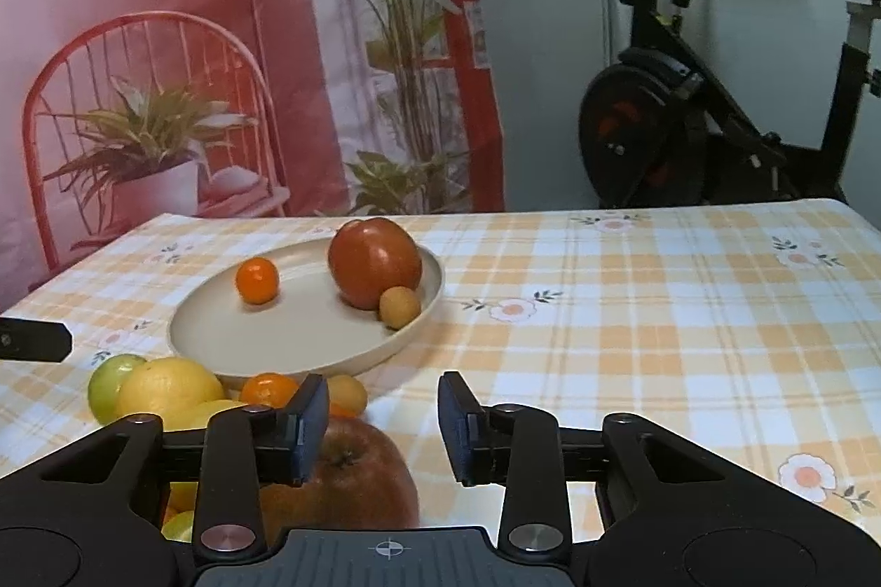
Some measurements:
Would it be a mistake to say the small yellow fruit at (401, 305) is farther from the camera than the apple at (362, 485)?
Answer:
no
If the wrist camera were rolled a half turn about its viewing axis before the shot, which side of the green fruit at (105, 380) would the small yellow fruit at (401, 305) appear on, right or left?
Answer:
left
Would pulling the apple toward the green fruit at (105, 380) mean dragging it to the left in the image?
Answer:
yes
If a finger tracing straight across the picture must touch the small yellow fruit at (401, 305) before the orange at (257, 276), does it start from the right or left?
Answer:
right
